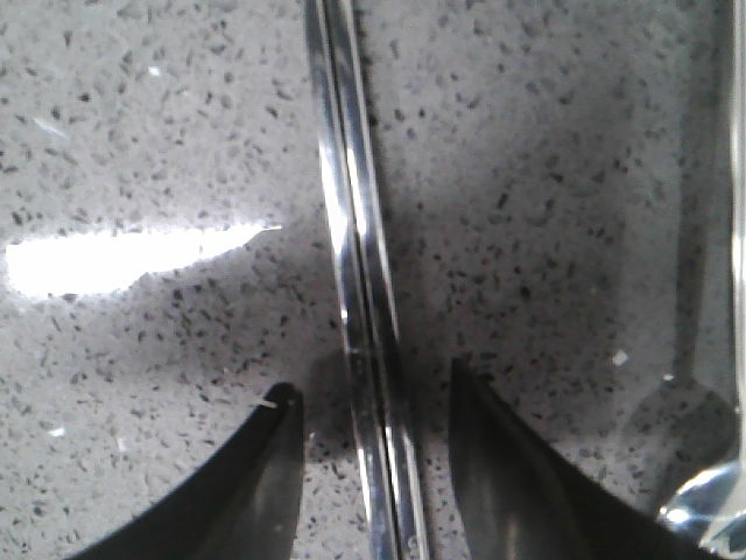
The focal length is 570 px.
Q: Estimate how much forward motion is left before the fingertips come level with the spoon. (in meters) Leave out the unit.
A: 0.011
Q: gripper has to go left to reach the spoon?
A: no
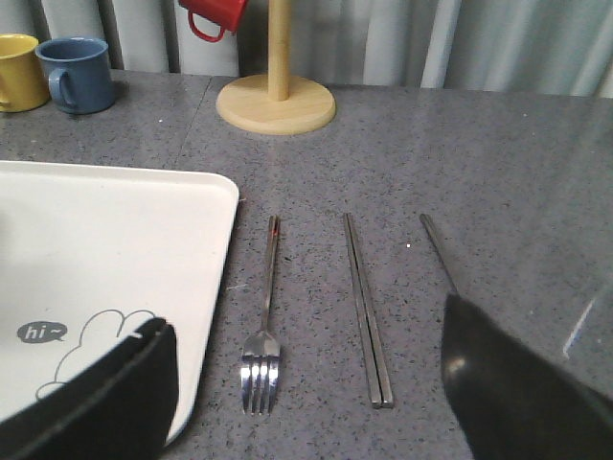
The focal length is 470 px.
Q: Estimate how much forward motion is left before the fingertips come level with the thin metal handle @ (273, 222). (in meters) Leave out the unit.
A: 0.292
Q: gripper has to go left to reach the fork?
A: yes
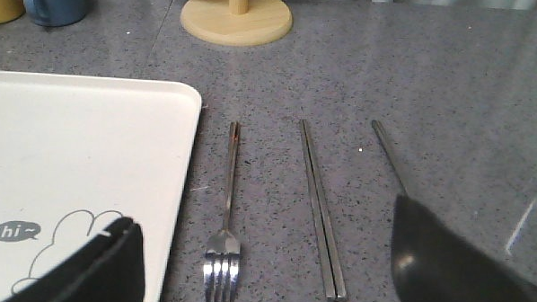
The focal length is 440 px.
Q: Estimate how much forward motion is left before the fingertips come level with the fork. (in meters) Leave out the unit.
A: 0.163
Q: gripper has to go left to reach the tray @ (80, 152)?
A: yes
